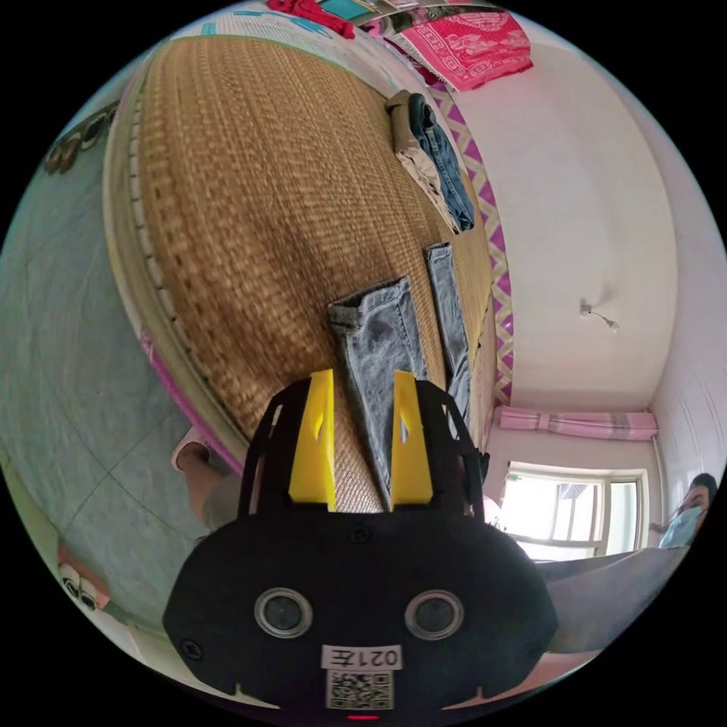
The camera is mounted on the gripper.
distance between the spot at pixel (543, 394) and the spot at pixel (241, 398) (centimeters):
292
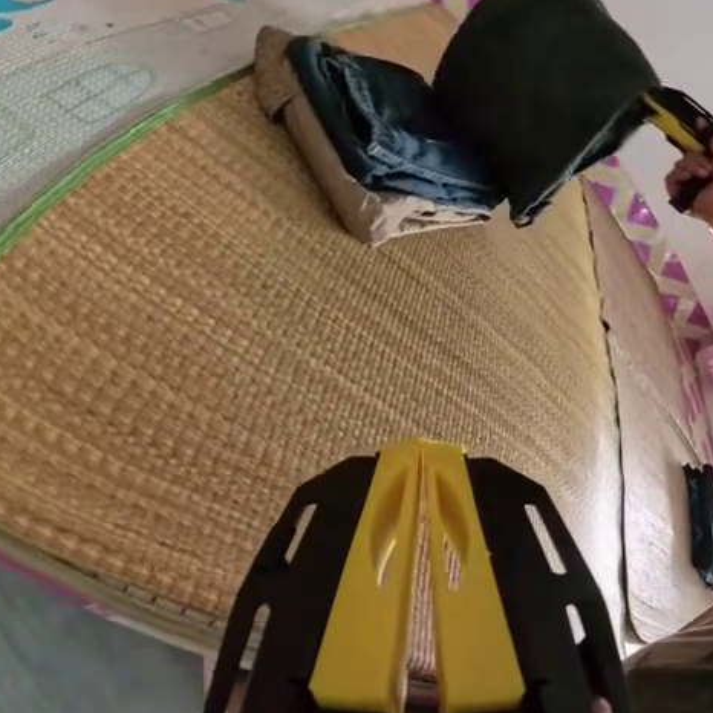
distance between the spot at pixel (652, 409) and the spot at pixel (499, 441) (centimeters):
94
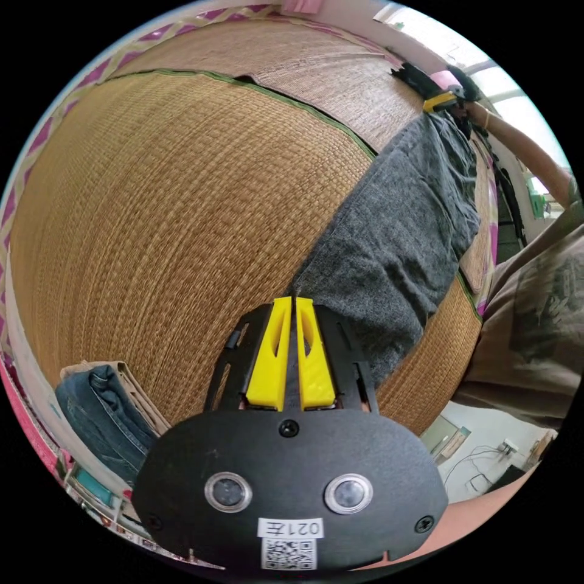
distance between the spot at pixel (291, 242) and the spot at pixel (186, 176) (centimeters):
18
